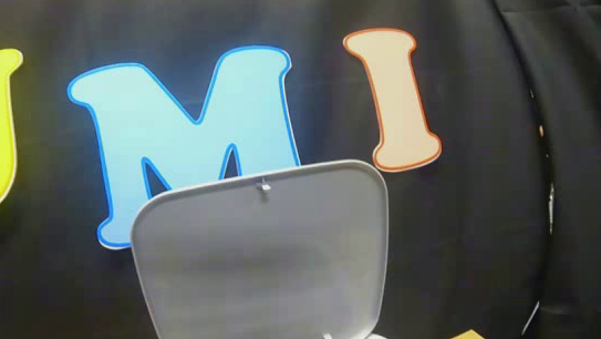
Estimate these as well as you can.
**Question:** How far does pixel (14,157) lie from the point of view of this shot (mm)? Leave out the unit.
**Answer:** 387

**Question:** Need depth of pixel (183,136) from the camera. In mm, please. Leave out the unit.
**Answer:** 471

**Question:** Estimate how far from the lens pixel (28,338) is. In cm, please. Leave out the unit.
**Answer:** 37.3

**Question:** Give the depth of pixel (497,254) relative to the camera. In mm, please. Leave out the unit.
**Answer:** 674

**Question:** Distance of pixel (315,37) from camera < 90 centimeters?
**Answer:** yes

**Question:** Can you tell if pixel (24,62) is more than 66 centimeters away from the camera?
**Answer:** no

